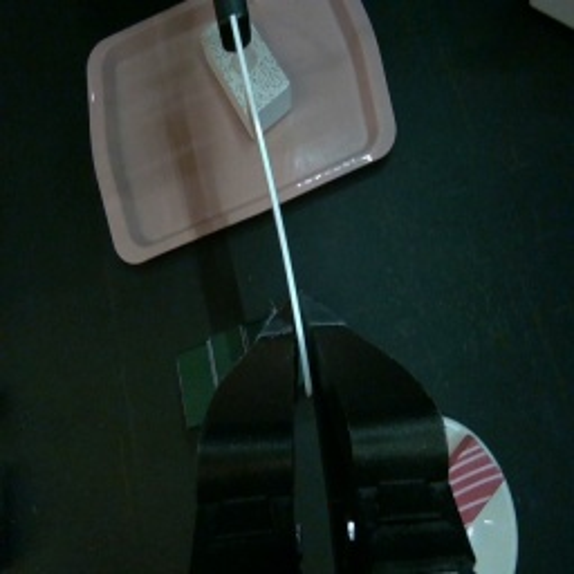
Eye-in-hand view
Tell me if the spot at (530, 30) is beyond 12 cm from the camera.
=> yes
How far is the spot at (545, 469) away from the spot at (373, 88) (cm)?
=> 19.8
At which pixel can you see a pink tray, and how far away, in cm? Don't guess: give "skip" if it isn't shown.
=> (160, 158), 24.0 cm
